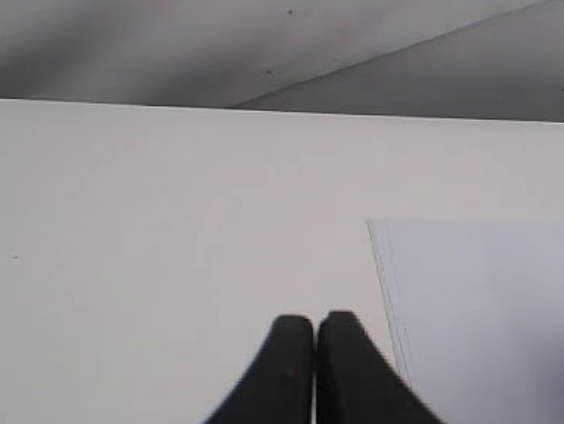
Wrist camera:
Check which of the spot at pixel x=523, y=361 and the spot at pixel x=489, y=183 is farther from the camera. The spot at pixel x=489, y=183 sits farther back.
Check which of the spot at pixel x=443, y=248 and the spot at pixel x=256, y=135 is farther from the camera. The spot at pixel x=256, y=135 sits farther back.
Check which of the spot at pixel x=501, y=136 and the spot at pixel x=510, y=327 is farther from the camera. The spot at pixel x=501, y=136 sits farther back.
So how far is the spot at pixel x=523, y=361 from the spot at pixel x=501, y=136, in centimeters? 31.4 cm or so.
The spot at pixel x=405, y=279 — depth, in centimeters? Close to 47.7 cm.
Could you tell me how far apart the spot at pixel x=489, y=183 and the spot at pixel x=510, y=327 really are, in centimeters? About 18.5 cm, straight-line.
